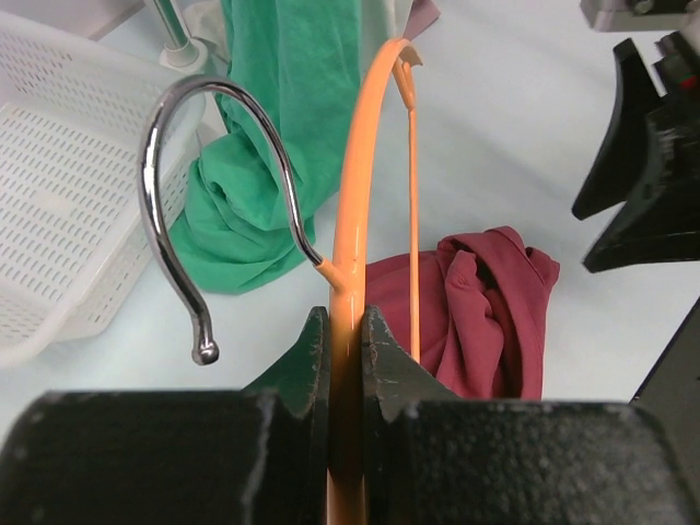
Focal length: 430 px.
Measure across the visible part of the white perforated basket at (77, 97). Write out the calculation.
True size: about 26.8 cm
Opposite edges: (89, 42), (89, 335)
Size in the image = 335 - 42 = 293 px
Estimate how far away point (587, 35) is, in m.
0.495
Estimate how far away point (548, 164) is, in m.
0.437
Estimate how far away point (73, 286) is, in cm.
29.8
